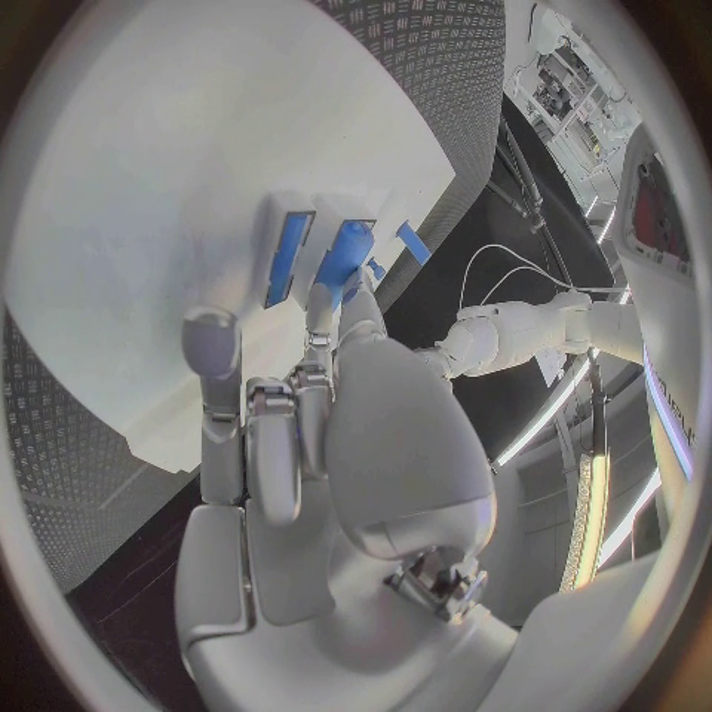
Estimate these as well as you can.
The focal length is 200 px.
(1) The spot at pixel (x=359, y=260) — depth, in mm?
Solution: The camera is 119 mm from the spot at pixel (x=359, y=260).
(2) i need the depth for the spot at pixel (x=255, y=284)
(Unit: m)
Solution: 0.109 m or so.
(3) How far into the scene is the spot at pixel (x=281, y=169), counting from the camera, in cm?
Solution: It's about 6.8 cm away.
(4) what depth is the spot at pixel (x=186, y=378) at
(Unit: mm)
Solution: The camera is 108 mm from the spot at pixel (x=186, y=378).
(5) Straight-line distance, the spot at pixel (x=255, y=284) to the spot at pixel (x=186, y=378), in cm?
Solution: Straight line: 7.2 cm.
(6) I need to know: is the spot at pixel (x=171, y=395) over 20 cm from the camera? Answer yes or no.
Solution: no
